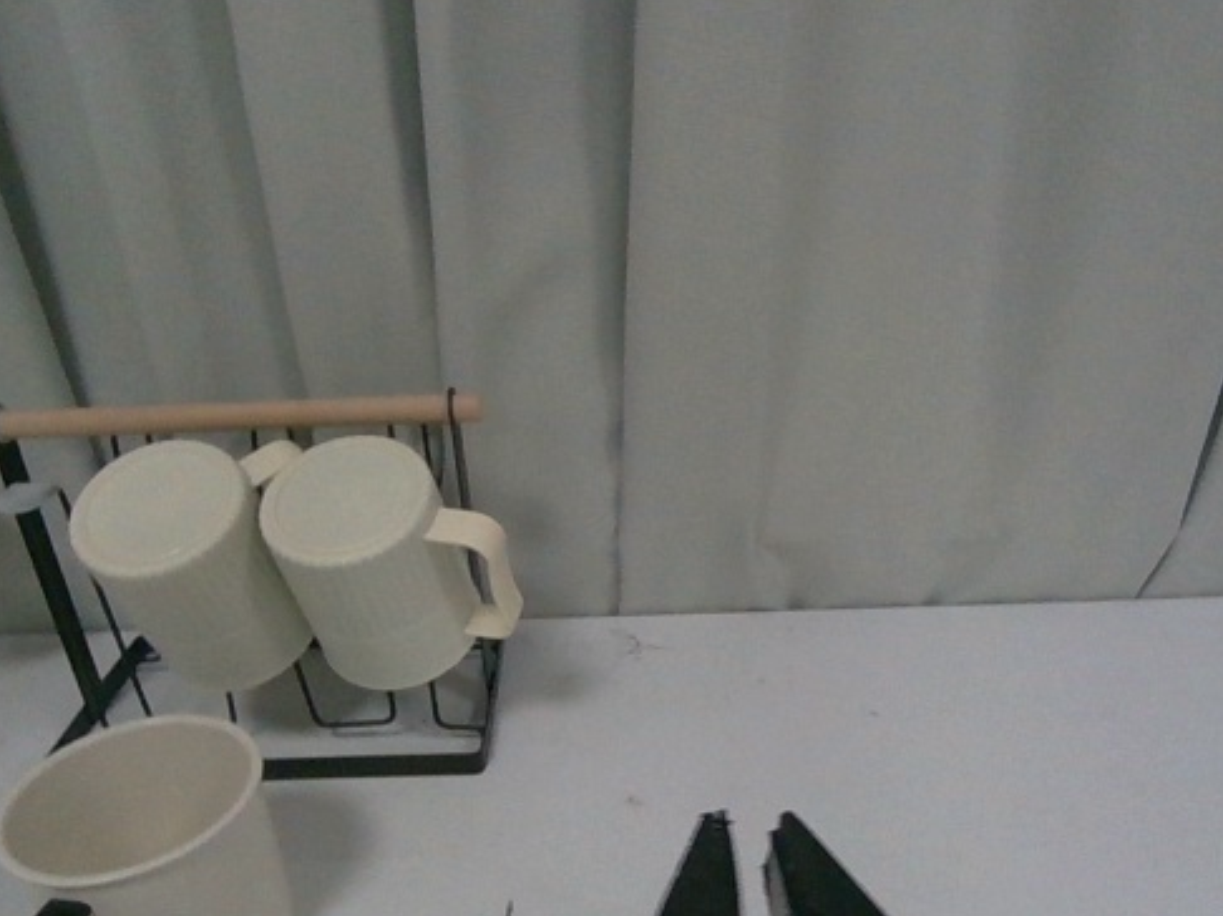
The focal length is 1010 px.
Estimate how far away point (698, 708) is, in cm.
55.6
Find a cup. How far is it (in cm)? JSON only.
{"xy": [139, 836], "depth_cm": 42.1}
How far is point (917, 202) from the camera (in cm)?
48.6
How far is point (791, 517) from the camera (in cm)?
59.2
